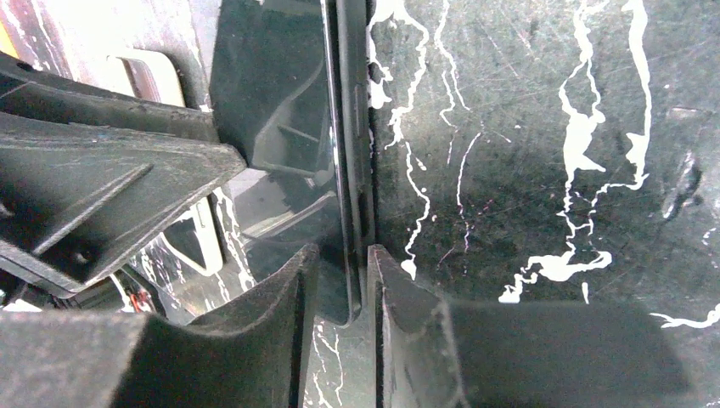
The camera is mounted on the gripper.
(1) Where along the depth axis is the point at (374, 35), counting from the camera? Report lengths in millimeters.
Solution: 119 millimeters or so.
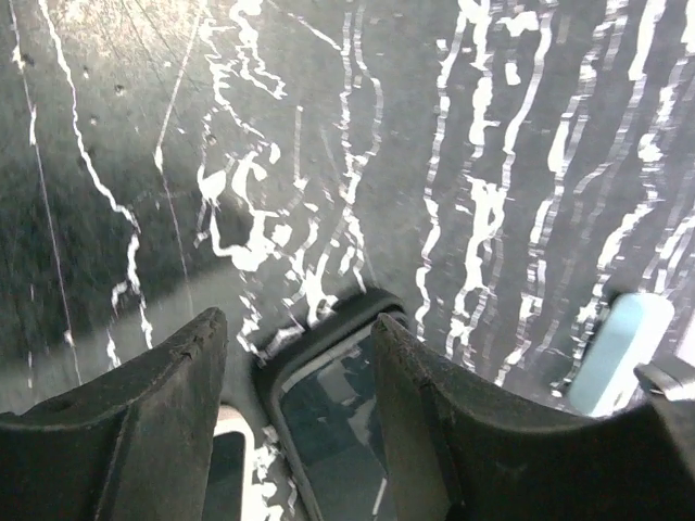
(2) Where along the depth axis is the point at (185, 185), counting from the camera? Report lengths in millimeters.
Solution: 144 millimeters or so.
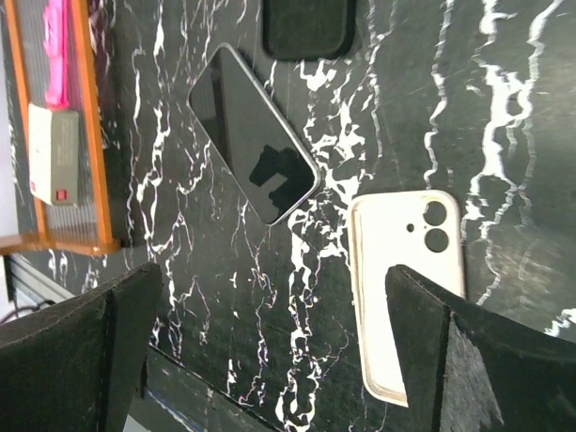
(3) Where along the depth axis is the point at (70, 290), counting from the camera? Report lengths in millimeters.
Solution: 607 millimeters or so.
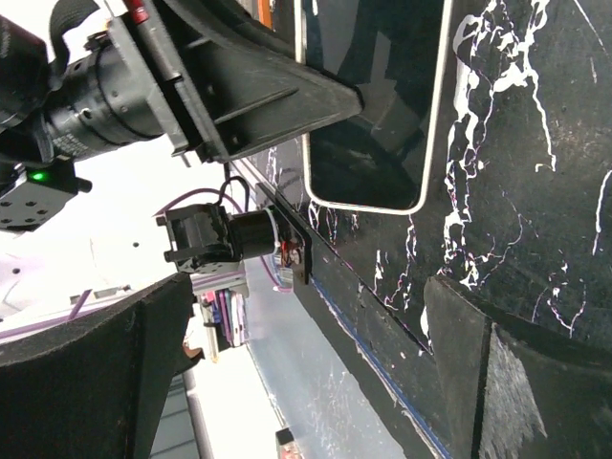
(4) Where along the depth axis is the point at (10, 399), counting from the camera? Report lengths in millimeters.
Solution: 65 millimeters or so.
